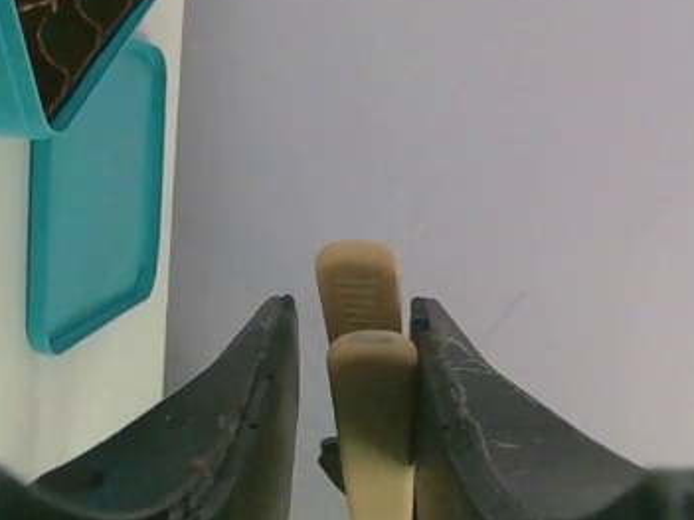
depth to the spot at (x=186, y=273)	30.4 inches
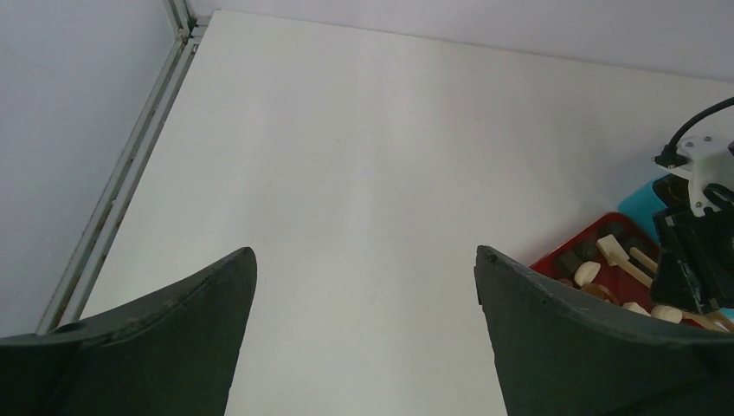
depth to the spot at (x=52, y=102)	15.6 inches
